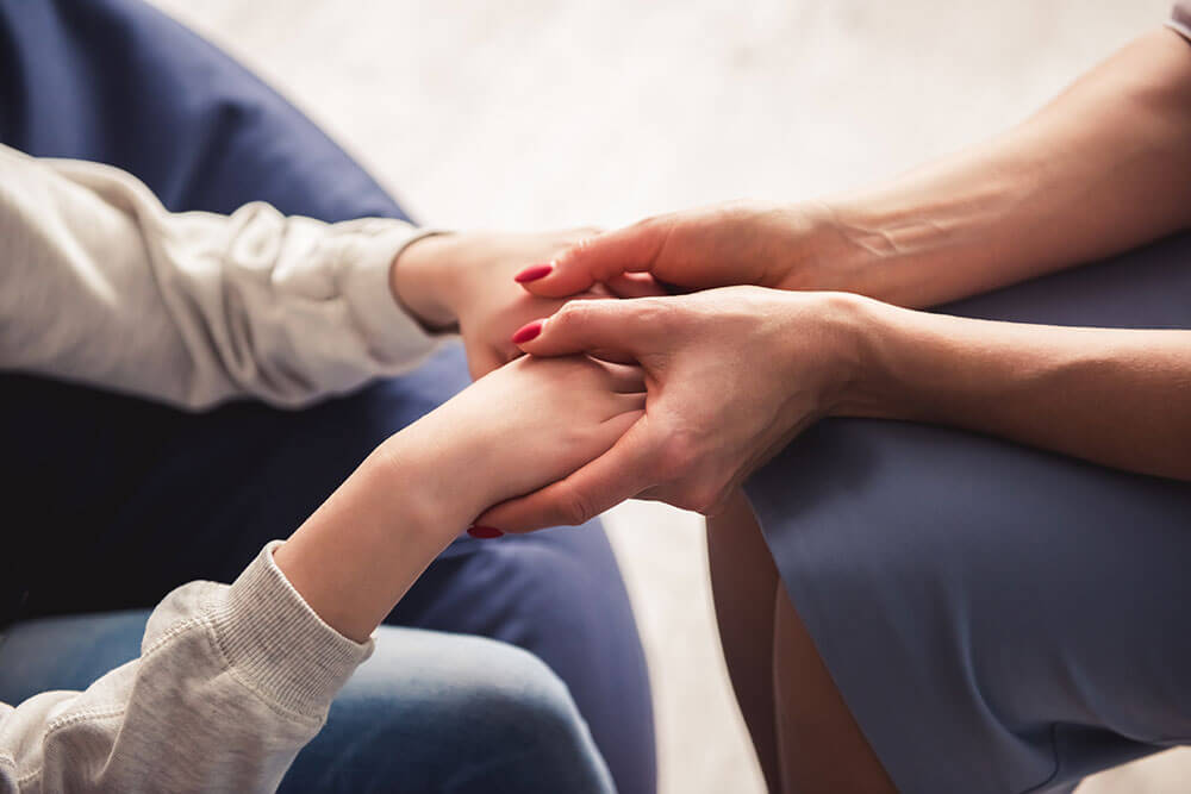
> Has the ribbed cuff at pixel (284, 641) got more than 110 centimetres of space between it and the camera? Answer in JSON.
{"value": false}
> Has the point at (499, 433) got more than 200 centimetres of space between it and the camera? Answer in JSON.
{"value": false}
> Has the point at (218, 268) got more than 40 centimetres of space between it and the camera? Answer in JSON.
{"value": true}
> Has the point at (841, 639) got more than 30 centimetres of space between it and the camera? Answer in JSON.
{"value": true}
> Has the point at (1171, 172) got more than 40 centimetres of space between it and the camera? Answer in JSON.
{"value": true}
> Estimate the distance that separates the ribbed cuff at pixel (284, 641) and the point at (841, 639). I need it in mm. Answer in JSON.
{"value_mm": 263}
